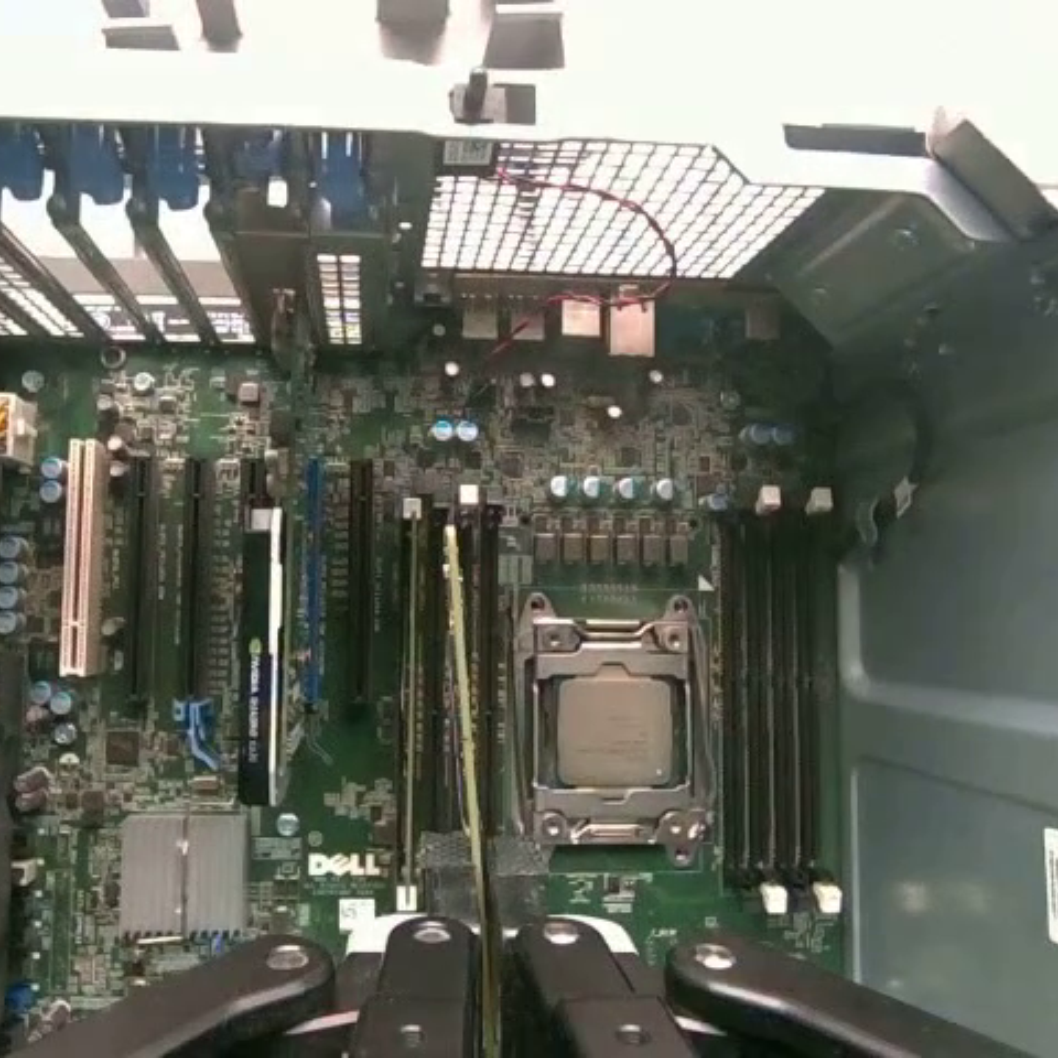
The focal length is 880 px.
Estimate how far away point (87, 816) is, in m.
0.318
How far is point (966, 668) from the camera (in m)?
0.275
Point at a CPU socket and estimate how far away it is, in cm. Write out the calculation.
Location: (611, 693)
Edge pixels: (613, 620), (613, 843)
Span in the image = 843 - 620 = 223 px
True span ≈ 8.3 cm
Distance = focal length * true span / span in the image = 880 * 8.3 / 223 = 32.8 cm
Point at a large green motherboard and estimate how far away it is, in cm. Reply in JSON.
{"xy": [607, 468], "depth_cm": 34.2}
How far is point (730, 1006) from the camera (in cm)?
10.1
